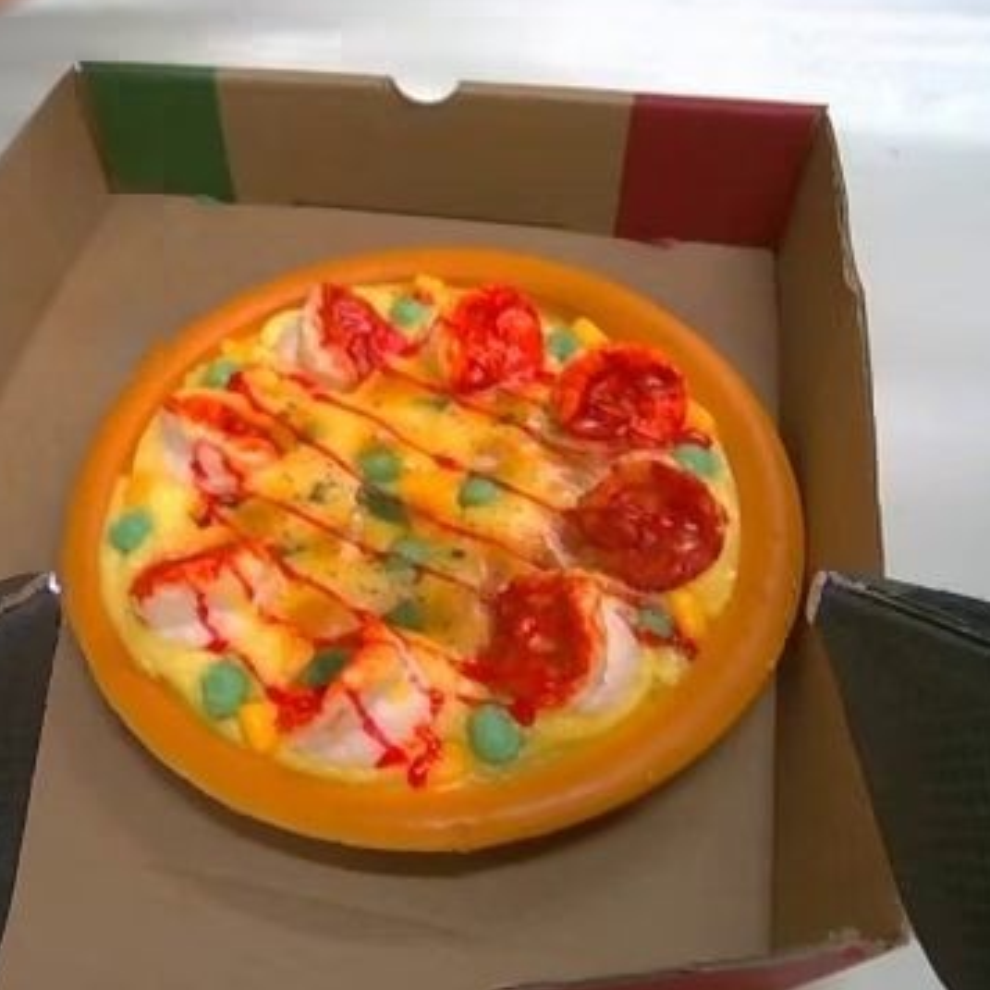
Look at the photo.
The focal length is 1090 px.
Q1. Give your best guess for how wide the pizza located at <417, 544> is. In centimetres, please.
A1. ~14 cm

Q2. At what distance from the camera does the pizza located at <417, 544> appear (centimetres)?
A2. ~24 cm

